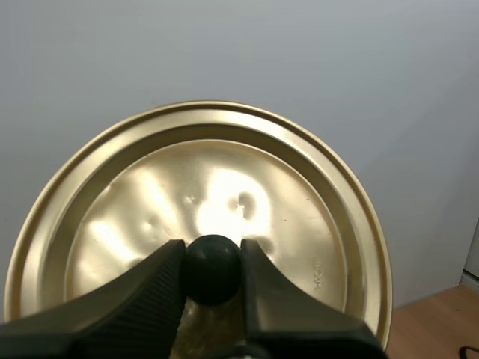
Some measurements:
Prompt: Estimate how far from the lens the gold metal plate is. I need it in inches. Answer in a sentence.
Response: The range from the camera to the gold metal plate is 5.5 inches.

